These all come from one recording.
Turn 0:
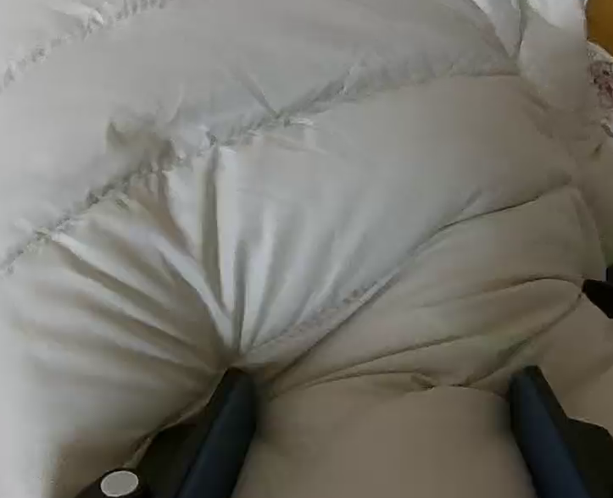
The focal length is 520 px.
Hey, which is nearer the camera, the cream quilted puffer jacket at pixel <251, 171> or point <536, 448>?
point <536, 448>

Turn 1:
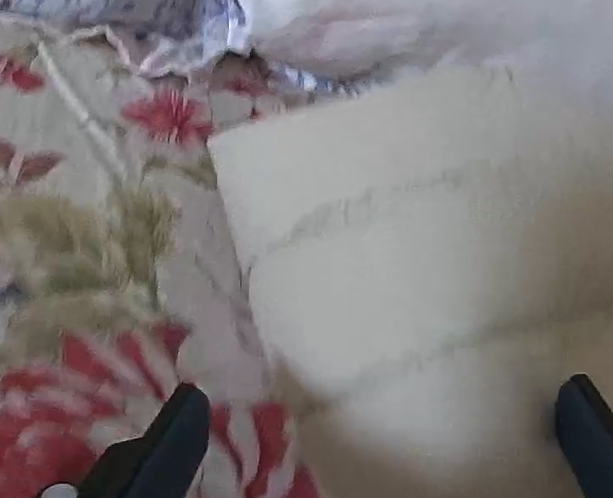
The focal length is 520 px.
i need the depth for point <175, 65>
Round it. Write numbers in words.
ten inches

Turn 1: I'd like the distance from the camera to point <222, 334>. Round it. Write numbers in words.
seven inches

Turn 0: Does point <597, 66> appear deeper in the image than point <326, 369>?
yep

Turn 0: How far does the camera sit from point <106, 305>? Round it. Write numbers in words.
four inches

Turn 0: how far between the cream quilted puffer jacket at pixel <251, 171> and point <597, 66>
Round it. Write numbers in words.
twenty inches

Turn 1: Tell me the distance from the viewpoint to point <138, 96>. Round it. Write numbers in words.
nine inches

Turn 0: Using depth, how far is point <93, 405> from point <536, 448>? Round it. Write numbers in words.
three inches

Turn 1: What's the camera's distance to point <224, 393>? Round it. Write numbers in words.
seven inches

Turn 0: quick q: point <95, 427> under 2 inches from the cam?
nope

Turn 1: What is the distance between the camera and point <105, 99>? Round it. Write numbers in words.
nine inches

